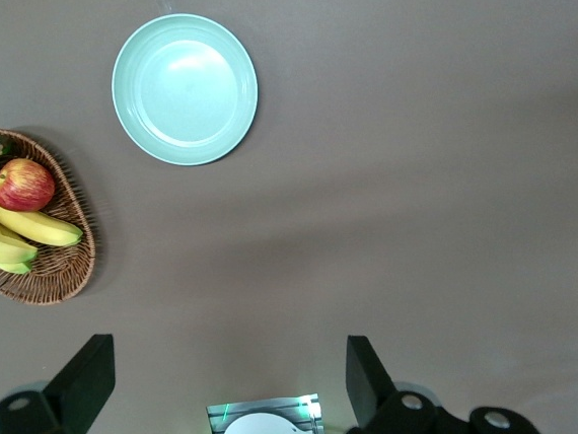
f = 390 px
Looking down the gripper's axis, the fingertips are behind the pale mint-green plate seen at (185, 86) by 39.5 centimeters.
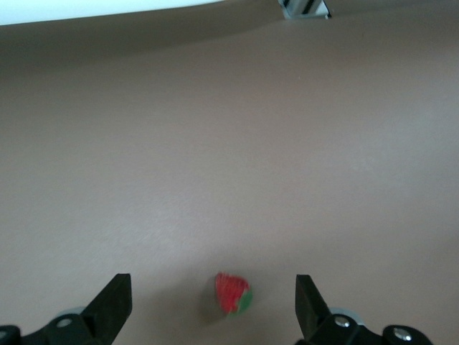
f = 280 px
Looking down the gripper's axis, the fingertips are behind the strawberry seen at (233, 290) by 7.4 centimeters.
